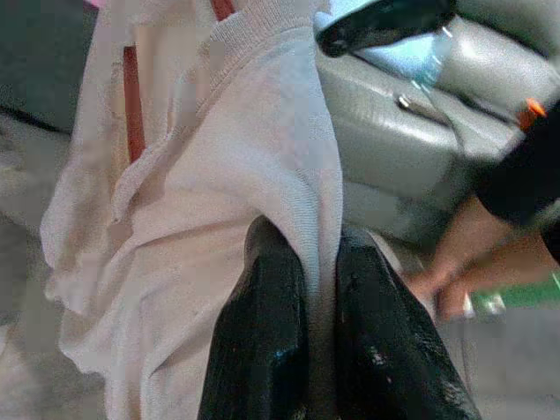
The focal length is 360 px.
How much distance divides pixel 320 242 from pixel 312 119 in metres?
0.030

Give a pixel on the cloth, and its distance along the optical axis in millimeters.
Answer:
(244, 176), 92 millimeters

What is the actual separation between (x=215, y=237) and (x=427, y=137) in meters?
0.887

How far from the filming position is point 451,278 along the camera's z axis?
1.075 metres

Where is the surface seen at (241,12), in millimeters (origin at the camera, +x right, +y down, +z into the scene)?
(-11, -54, 97)

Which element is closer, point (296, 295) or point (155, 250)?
point (296, 295)

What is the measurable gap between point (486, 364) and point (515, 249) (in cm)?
76.2

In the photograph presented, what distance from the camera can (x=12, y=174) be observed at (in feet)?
2.861

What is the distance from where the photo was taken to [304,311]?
6.3cm

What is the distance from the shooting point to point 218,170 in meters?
0.107

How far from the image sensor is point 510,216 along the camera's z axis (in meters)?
0.847

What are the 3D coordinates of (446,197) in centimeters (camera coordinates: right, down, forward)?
(46.9, -3.6, 99.3)

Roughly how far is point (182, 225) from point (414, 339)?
3.70 inches

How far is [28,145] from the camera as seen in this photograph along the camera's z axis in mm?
935

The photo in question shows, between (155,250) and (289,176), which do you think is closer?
(289,176)

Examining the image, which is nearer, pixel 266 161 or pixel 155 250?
pixel 266 161

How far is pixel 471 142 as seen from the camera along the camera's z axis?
92.8 cm

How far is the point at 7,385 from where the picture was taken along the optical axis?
60.5cm

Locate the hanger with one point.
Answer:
(130, 101)
